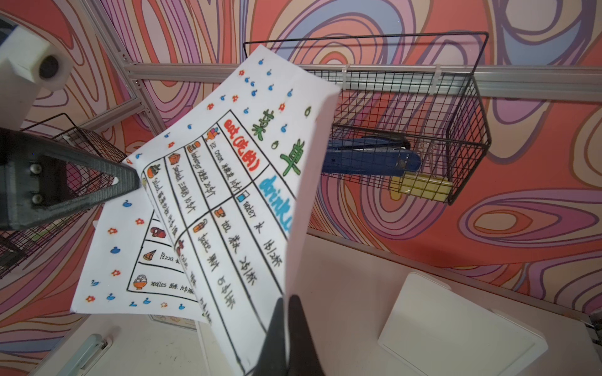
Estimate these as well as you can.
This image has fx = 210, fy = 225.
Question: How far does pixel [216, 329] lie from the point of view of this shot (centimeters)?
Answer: 11.8 cm

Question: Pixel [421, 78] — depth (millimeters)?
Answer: 315 mm

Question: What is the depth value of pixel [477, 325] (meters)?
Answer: 0.320 m

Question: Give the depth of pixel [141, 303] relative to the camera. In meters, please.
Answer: 0.215 m

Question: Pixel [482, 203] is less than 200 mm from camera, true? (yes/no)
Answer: No

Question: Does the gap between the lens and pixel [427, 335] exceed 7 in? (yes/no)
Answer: Yes

